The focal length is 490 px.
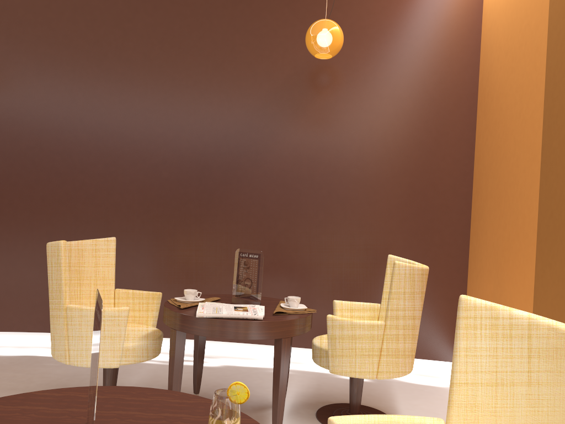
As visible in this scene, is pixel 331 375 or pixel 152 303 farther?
pixel 331 375

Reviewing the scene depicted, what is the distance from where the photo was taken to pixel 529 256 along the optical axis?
2.76m

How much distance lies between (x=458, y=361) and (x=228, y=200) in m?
3.23

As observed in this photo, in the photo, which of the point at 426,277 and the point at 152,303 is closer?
the point at 426,277

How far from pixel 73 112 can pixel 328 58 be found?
2280 mm

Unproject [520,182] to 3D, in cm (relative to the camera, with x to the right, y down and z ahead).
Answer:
(145, -18, 298)

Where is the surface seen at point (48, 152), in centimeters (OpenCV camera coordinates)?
(-205, -52, 428)

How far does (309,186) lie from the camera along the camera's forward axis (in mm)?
4340

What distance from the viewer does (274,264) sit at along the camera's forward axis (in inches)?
171

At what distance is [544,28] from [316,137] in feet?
6.62

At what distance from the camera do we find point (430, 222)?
13.8ft

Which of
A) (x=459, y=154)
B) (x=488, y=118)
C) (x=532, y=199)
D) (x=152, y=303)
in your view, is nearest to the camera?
(x=532, y=199)

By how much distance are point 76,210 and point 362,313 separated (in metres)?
2.64

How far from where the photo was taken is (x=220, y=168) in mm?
4382

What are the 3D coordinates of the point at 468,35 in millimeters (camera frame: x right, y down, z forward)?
(1607, -1526, 4224)

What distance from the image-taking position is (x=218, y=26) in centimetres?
441

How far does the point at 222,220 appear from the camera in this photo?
4372 mm

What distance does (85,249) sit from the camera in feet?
10.3

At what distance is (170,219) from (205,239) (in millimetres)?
358

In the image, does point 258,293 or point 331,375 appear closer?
point 258,293

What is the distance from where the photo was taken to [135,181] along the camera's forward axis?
4361 millimetres

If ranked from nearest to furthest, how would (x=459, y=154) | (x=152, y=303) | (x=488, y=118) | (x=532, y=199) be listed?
1. (x=532, y=199)
2. (x=152, y=303)
3. (x=488, y=118)
4. (x=459, y=154)

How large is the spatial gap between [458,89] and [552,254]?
218cm
